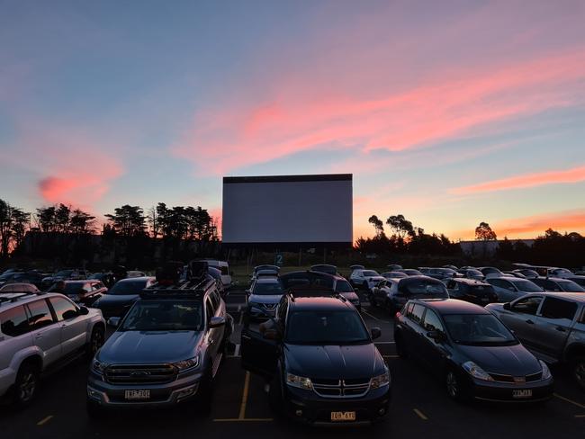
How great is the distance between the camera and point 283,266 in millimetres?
57938

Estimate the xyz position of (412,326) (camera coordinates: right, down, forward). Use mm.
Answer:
(2744, 2436, 9250)

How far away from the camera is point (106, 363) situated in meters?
5.89

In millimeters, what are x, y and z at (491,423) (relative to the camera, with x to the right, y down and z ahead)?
(3057, 3126, 6211)

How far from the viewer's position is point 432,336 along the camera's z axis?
7926 mm

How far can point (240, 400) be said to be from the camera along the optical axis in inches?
280

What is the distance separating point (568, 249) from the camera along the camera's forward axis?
66.6m

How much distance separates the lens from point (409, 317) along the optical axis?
9.65 meters

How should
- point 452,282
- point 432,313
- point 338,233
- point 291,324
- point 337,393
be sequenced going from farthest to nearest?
point 338,233, point 452,282, point 432,313, point 291,324, point 337,393

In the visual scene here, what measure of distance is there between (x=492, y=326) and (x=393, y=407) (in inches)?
106

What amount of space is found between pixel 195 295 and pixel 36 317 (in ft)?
9.60

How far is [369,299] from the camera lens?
2127 cm

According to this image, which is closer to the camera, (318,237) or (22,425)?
(22,425)

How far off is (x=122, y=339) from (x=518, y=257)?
259 ft

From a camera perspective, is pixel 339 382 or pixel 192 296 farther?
pixel 192 296

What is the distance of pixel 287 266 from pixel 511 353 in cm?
5163

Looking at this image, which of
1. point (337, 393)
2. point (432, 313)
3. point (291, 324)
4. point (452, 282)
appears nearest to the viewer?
point (337, 393)

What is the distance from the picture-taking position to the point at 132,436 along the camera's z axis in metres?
5.68

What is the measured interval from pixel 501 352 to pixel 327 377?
11.6ft

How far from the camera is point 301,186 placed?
1757 inches

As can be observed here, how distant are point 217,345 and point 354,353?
300 centimetres

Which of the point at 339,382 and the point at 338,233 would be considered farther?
the point at 338,233

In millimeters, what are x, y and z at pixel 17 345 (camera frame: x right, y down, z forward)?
(-4476, 2058, 6594)
